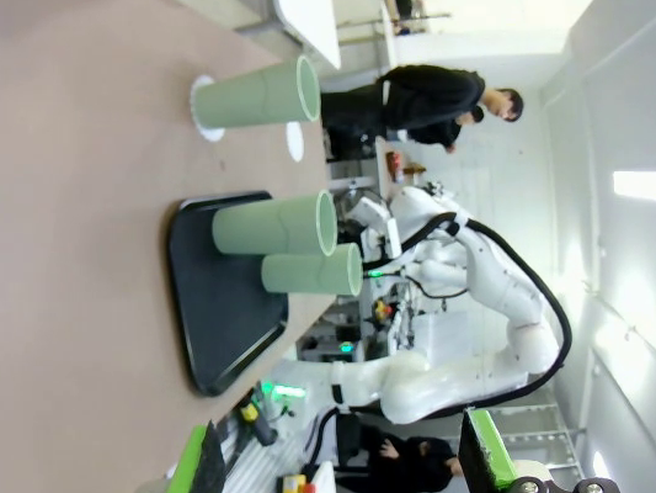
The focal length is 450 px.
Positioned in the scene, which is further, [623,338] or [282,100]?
[623,338]

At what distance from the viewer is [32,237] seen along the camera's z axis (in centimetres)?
32.3

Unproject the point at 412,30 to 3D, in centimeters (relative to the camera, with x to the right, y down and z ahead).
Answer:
(91.1, -228.8, 432.8)

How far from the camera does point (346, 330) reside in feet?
8.354

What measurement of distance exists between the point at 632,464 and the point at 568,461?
117.6 cm

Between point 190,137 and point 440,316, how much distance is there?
92.63 inches

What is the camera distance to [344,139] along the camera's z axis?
3235mm

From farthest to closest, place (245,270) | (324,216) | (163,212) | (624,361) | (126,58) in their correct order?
(624,361) > (245,270) > (324,216) > (163,212) > (126,58)

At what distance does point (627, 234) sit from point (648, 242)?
14.18 inches

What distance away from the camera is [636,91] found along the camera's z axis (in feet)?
8.879

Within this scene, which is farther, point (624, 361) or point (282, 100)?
point (624, 361)

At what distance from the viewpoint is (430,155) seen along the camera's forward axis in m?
5.264

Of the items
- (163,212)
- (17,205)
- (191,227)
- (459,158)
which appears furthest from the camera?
(459,158)

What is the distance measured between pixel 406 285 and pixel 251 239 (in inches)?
96.80

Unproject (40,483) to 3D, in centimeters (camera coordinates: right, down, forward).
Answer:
(-24.7, 20.1, 29.0)

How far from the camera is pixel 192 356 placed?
53.0 centimetres

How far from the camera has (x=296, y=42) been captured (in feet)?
12.004

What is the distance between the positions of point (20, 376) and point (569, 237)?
5.301 m

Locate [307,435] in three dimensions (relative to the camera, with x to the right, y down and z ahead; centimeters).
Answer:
(-6.2, 58.8, 131.6)

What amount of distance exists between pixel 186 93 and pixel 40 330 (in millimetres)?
377

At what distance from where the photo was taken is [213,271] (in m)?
0.612

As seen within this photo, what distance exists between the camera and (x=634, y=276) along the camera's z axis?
10.190 feet

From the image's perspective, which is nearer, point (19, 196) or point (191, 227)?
point (19, 196)
